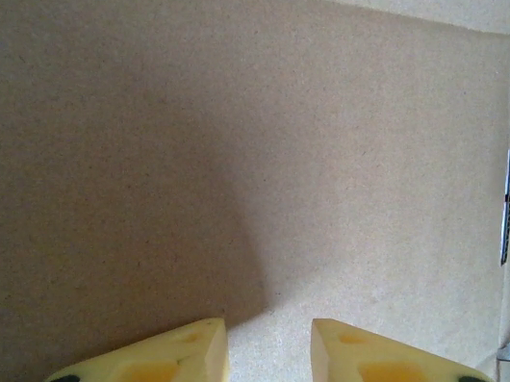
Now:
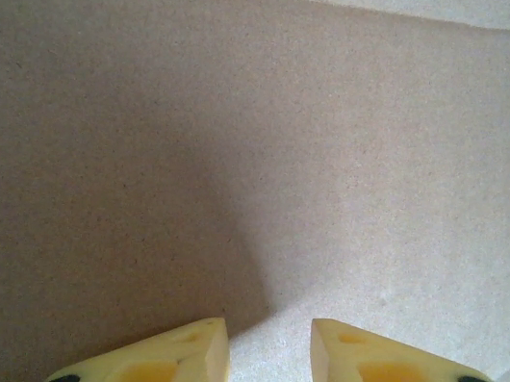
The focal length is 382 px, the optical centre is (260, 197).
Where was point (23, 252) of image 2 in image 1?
moved
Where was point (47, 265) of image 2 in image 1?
moved
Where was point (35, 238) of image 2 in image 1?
moved
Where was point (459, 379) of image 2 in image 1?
on the gripper
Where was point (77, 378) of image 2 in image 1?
on the gripper
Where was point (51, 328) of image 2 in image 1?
moved
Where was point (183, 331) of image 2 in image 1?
on the gripper
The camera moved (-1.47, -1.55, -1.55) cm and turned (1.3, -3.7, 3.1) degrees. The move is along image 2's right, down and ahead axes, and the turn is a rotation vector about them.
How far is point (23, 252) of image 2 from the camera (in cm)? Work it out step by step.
Same point in image 1: it moved, so can't triangulate
Estimated depth: about 7.2 cm
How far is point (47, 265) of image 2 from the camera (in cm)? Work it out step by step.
Same point in image 1: it moved, so can't triangulate
Estimated depth: about 7.4 cm
